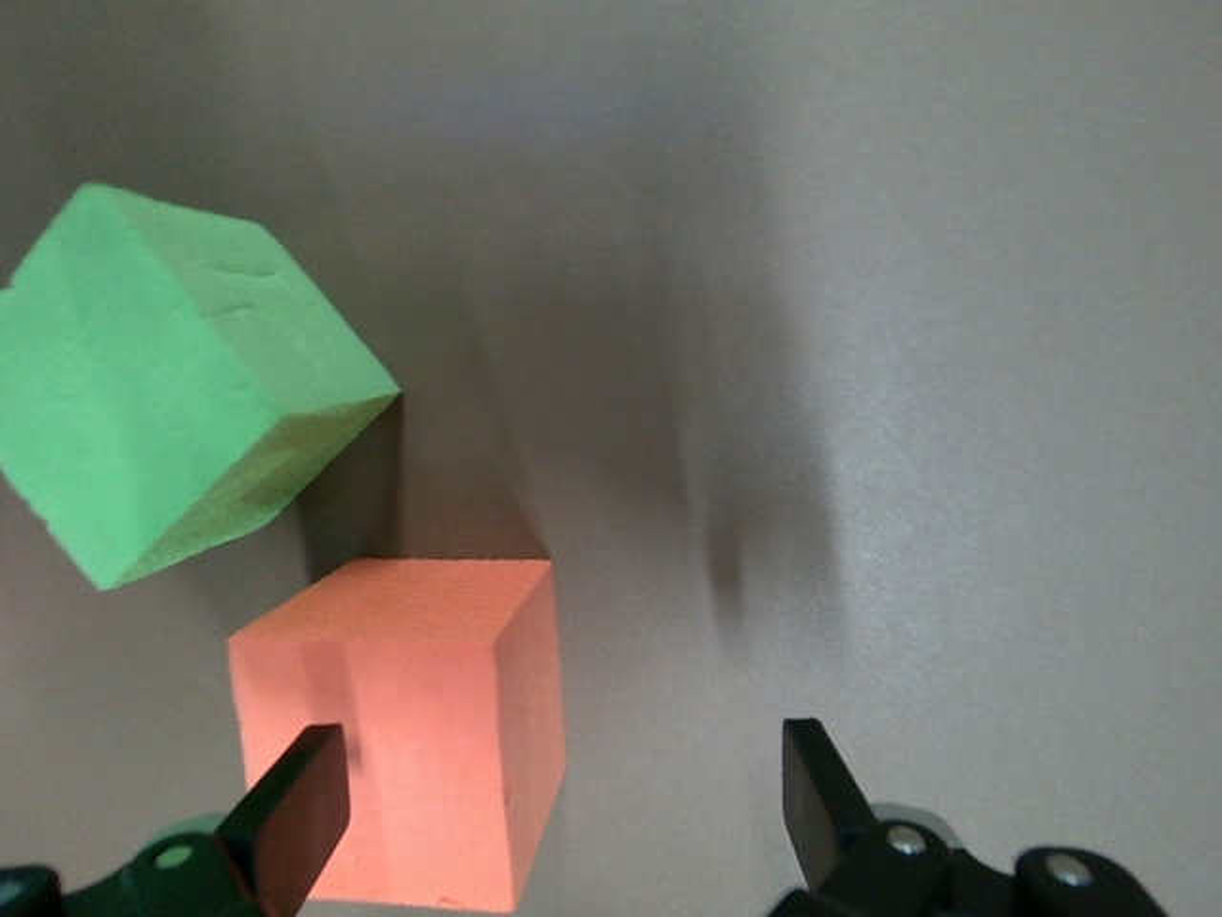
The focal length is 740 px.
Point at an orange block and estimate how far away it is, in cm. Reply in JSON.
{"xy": [430, 658], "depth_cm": 14.7}
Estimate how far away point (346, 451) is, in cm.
20.5
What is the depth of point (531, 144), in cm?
18.5
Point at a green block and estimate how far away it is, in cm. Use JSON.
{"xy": [184, 381], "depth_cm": 14.4}
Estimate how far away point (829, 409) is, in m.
0.186
